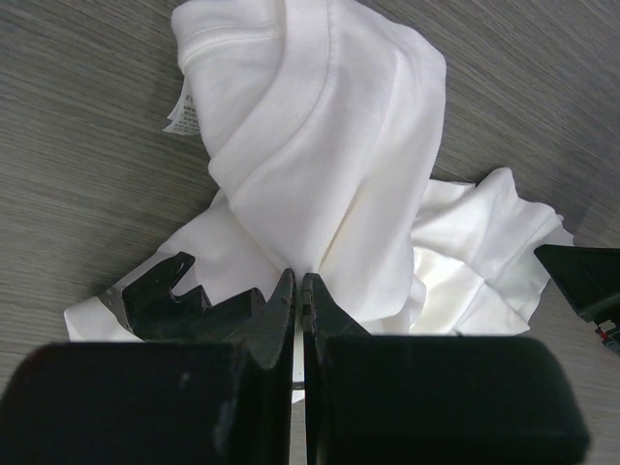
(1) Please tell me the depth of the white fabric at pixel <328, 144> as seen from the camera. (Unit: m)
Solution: 0.173m.
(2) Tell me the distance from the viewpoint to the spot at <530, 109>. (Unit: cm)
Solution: 30.4cm.
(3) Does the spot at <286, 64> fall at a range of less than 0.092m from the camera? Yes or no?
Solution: No.
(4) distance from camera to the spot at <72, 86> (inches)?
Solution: 7.6in.
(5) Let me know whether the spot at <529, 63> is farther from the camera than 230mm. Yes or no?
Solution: Yes.
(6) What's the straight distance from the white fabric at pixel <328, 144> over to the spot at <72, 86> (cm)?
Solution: 13.7cm.
